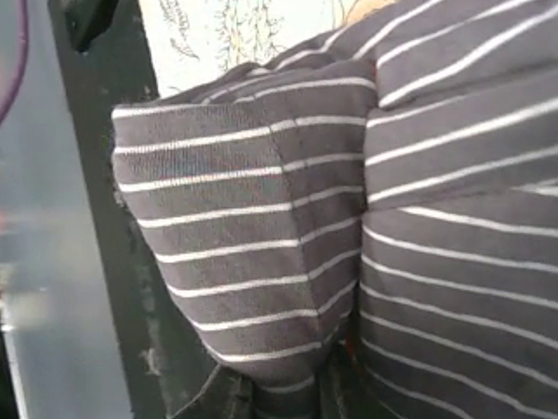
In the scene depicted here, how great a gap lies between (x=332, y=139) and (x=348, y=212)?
0.014 meters

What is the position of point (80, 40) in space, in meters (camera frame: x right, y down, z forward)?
(-0.090, -0.076, 0.321)

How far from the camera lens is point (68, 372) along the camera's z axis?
460 millimetres

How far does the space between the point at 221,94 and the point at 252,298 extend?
36 mm

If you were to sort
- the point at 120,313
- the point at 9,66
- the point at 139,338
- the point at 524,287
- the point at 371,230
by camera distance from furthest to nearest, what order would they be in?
1. the point at 9,66
2. the point at 120,313
3. the point at 139,338
4. the point at 371,230
5. the point at 524,287

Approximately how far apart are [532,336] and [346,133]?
4.7cm

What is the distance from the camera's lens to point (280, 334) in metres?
0.119

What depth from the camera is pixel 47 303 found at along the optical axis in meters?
0.488

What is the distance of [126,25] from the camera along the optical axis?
0.283 meters

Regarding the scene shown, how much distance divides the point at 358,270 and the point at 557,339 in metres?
0.041

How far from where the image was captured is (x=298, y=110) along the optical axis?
117mm

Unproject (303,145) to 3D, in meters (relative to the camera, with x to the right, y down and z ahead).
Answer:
(0.004, -0.011, 0.117)

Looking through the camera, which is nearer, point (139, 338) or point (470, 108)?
point (470, 108)

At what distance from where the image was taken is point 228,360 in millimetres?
121

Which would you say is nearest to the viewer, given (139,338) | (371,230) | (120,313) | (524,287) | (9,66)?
(524,287)

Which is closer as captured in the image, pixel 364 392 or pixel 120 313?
pixel 364 392

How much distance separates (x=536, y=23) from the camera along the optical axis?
10.0cm

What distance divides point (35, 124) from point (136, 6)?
204 mm

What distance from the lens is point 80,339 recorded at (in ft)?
1.365

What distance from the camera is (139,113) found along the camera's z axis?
0.116 m

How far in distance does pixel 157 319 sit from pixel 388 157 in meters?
0.190

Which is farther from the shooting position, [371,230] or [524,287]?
[371,230]

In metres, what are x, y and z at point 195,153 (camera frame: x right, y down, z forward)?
(-0.014, -0.009, 0.115)
